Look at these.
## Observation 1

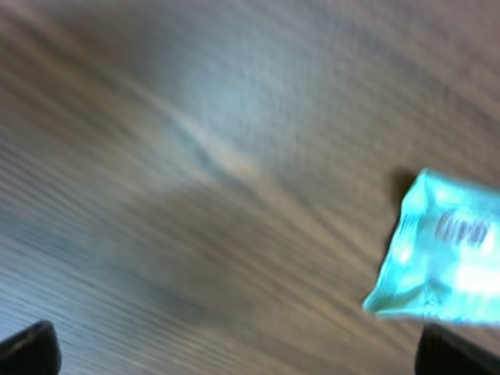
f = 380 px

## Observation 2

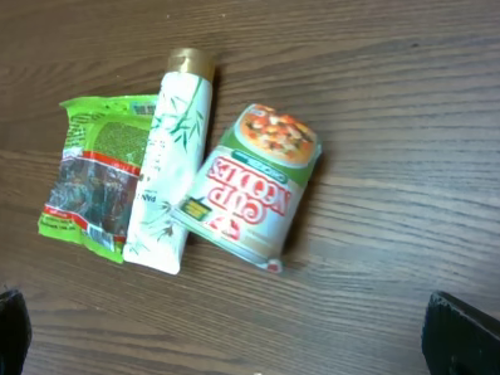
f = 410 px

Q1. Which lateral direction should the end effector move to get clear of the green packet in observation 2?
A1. right

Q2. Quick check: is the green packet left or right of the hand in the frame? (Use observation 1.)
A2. right

